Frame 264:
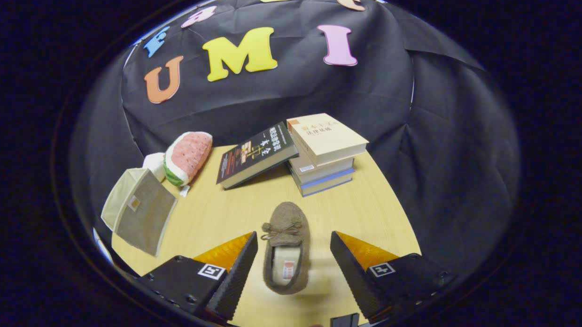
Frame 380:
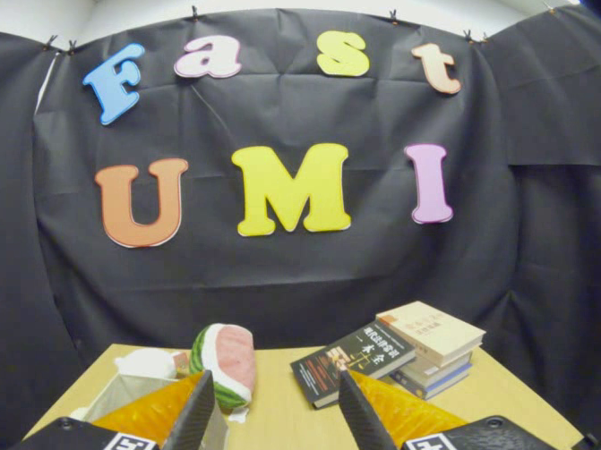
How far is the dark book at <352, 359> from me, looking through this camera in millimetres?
Approximately 582 mm.
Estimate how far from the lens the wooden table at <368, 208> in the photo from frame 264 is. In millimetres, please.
Approximately 333 mm.
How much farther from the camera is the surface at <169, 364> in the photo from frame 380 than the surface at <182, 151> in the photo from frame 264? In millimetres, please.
95 mm.
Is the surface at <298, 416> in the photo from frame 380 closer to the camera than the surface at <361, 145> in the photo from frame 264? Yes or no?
No.
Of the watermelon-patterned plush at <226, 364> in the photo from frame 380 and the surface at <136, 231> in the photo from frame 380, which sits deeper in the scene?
The surface at <136, 231> in the photo from frame 380.
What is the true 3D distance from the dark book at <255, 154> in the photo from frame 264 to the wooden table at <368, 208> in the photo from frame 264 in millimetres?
Approximately 360 mm.
